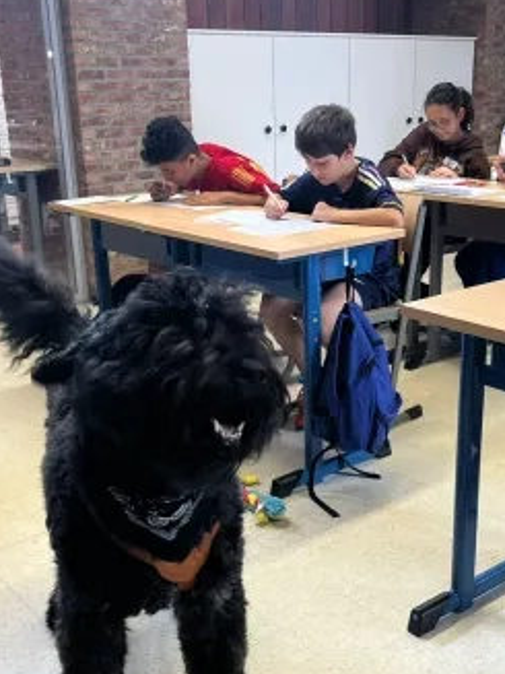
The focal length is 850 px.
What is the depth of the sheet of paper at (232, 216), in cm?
298.8
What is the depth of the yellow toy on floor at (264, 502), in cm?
250.8
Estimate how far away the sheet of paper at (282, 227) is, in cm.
275.0
